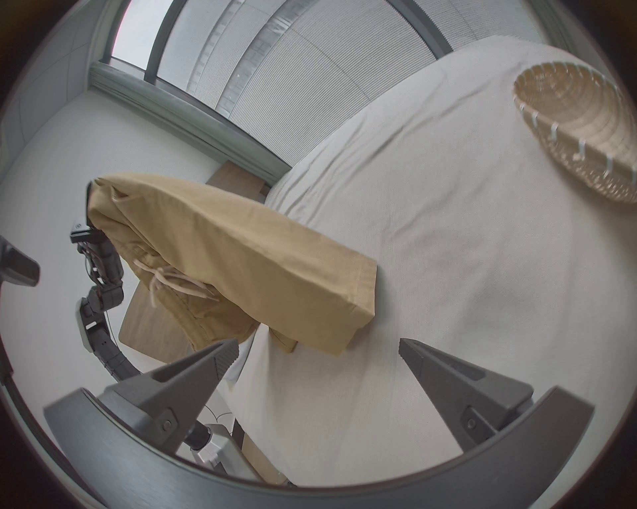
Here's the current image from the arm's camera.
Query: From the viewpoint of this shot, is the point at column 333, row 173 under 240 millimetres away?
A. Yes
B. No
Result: B
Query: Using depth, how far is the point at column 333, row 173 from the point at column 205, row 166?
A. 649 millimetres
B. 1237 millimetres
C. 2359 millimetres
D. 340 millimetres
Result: B
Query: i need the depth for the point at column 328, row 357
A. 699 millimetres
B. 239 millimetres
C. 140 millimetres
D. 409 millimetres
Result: B
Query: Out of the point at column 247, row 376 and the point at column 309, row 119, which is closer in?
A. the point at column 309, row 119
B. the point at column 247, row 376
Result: B
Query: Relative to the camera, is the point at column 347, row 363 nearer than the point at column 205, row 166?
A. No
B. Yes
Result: B
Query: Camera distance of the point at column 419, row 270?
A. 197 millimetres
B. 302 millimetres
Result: A
